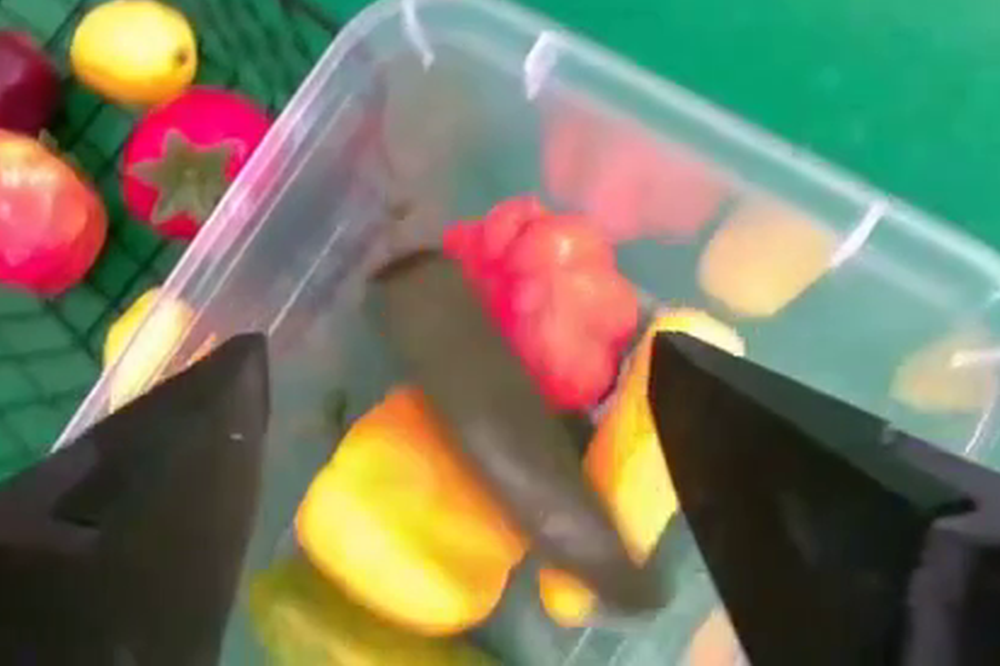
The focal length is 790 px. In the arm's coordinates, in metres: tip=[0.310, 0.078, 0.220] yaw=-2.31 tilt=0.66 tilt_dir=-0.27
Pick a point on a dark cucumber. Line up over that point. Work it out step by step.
Dark cucumber: pixel (485, 410)
Where the gripper would land: (580, 386)
Offset right in the picture ≈ -0.022 m
Offset up in the picture ≈ -0.007 m
Picture right, in the arm's axes = (cos(yaw), sin(yaw)) = (cos(-2.31), sin(-2.31)) = (-0.674, -0.739)
Picture up, in the arm's axes = (-sin(yaw), cos(yaw)) = (0.739, -0.674)
Move = offset right × picture right + offset up × picture up = -0.022 × (-0.674, -0.739) + (-0.007) × (0.739, -0.674) = (0.010, 0.021) m
Target = tip + move = (0.310, 0.078) + (0.010, 0.021) = (0.320, 0.099) m
Distance to move = √(0.010² + 0.021²) = 0.023 m
Lined up already (within 0.02 m)? 0.023 ≥ 0.02, so no
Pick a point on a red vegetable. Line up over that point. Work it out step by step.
Red vegetable: pixel (553, 289)
Where the gripper would land: (580, 386)
Offset right in the picture ≈ -0.006 m
Offset up in the picture ≈ 0.027 m
Picture right, in the arm's axes = (cos(yaw), sin(yaw)) = (cos(-2.31), sin(-2.31)) = (-0.674, -0.739)
Picture up, in the arm's axes = (-sin(yaw), cos(yaw)) = (0.739, -0.674)
Move = offset right × picture right + offset up × picture up = -0.006 × (-0.674, -0.739) + 0.027 × (0.739, -0.674) = (0.024, -0.014) m
Target = tip + move = (0.310, 0.078) + (0.024, -0.014) = (0.334, 0.064) m
Distance to move = √(0.024² + (-0.014)²) = 0.028 m
Lined up already (within 0.02 m)? 0.028 ≥ 0.02, so no
